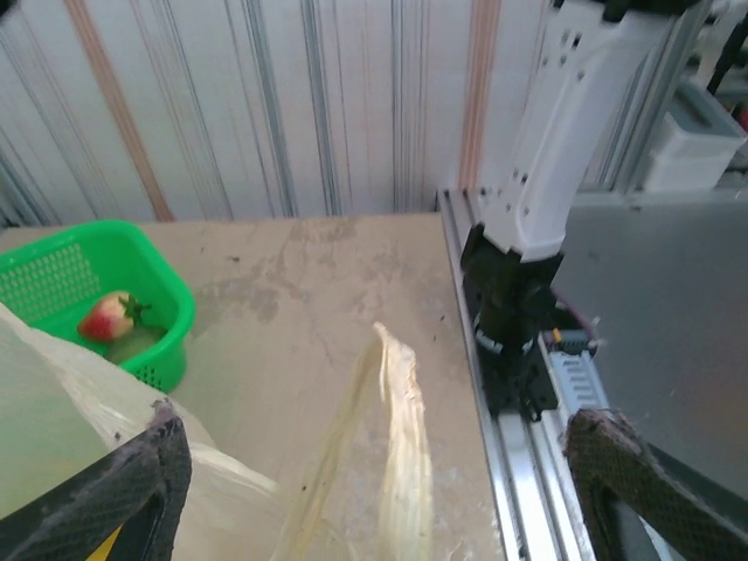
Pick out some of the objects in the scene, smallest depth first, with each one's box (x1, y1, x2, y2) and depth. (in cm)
- red strawberry: [77, 291, 150, 342]; 50.8 cm
- green plastic basket: [0, 221, 196, 392]; 55.3 cm
- white plastic bin: [643, 81, 747, 193]; 66.2 cm

